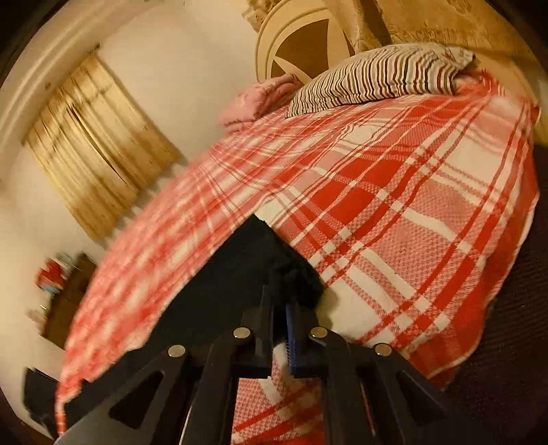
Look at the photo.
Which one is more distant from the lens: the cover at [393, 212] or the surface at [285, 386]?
The cover at [393, 212].
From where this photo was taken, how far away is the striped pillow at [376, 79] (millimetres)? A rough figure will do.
323 mm.
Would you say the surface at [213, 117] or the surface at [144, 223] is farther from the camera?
The surface at [213, 117].
